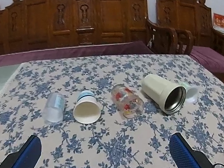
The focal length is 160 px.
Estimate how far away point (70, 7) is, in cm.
130.6
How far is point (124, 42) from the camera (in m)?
1.445
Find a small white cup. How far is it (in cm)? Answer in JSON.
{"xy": [189, 92], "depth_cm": 47.5}
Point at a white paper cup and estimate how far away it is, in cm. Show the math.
Location: (86, 110)
Endpoints: (75, 103), (101, 113)
Size in pixels = √((101 - 75)² + (113 - 103)²) = 28 px
Physical size ≈ 7.0 cm
Distance = focal length · physical size / size in pixels = 160 · 7.0 / 28 = 40.0 cm
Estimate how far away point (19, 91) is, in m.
0.565
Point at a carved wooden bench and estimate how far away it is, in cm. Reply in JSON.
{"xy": [59, 25], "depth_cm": 135.2}
